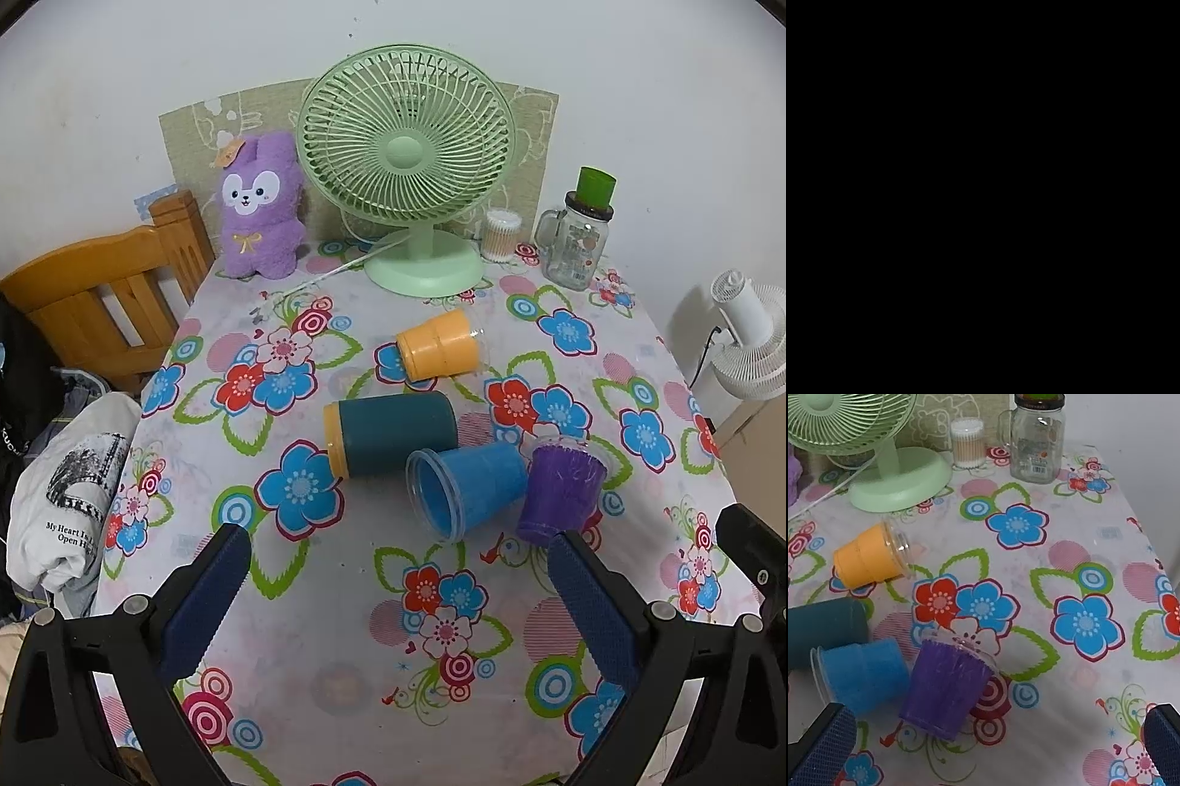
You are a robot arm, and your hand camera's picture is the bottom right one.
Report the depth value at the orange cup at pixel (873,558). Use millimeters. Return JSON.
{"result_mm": 366}
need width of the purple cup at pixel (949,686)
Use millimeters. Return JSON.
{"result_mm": 61}
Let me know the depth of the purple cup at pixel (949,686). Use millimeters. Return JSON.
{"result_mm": 272}
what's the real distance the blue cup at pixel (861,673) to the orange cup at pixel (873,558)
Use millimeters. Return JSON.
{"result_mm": 143}
